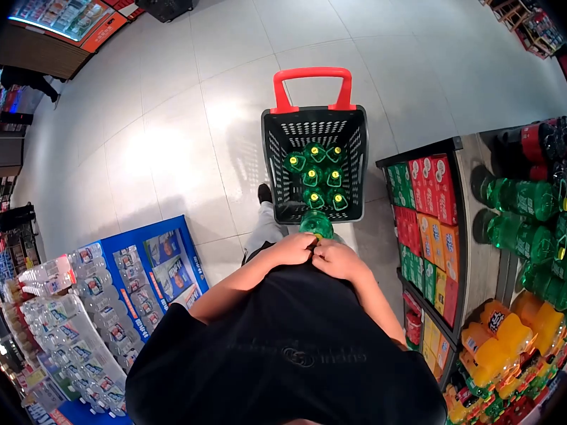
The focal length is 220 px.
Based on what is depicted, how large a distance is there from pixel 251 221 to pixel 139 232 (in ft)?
2.344

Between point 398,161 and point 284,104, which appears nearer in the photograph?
point 284,104

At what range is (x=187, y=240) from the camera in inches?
57.07

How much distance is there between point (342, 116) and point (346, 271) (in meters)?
0.604

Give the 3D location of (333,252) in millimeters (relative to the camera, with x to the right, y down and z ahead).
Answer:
(107, 86, 452)

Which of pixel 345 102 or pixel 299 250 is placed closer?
pixel 299 250

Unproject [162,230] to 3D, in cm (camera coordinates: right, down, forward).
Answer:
(-78.0, 11.8, 124.7)

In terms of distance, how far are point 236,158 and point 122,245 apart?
903mm

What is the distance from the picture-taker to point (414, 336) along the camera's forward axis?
3.774 feet

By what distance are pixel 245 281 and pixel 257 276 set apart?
0.030 m

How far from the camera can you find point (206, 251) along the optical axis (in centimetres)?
148.6

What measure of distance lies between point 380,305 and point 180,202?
146.3 cm

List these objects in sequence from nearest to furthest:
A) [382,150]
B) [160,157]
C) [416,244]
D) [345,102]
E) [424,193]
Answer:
[345,102], [424,193], [416,244], [382,150], [160,157]

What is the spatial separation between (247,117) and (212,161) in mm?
386

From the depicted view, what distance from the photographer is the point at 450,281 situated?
661 millimetres

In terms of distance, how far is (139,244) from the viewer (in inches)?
38.78

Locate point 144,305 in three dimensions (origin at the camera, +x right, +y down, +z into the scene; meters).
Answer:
(-0.718, 0.485, 0.879)

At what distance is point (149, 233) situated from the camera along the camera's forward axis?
111.4cm

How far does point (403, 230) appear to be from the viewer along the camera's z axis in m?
1.092

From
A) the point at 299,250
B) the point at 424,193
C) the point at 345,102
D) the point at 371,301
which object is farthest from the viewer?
the point at 424,193

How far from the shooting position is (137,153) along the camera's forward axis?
148.3 centimetres

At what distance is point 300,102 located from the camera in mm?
1228

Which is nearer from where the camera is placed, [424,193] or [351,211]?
[424,193]
